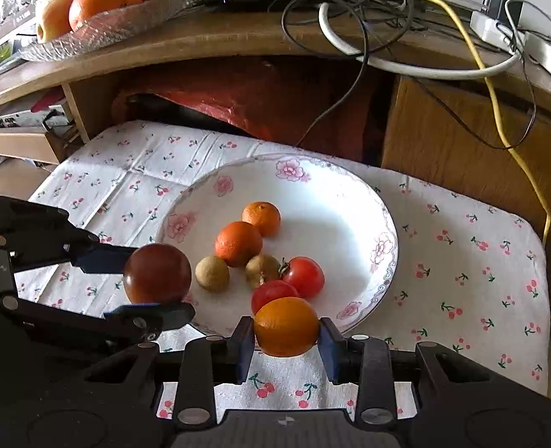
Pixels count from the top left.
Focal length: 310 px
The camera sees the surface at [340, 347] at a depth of 0.10 m.
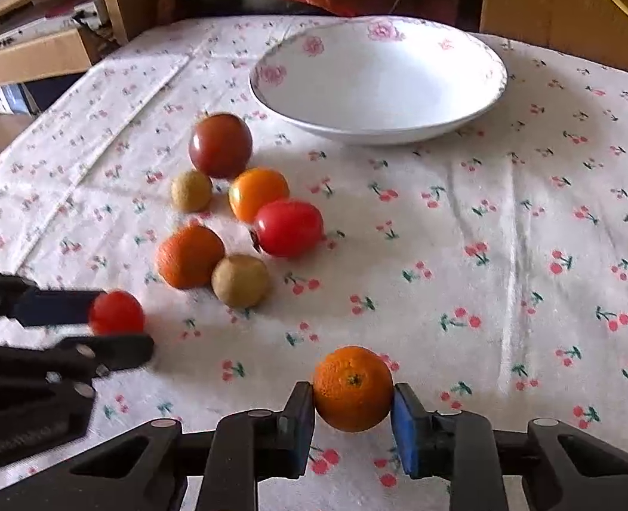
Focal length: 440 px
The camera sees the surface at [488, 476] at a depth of 0.07 m.
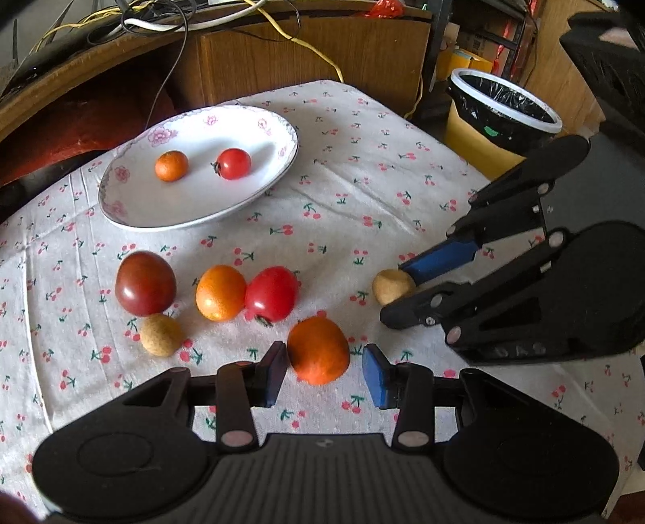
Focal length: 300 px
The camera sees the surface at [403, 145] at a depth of 0.29 m.
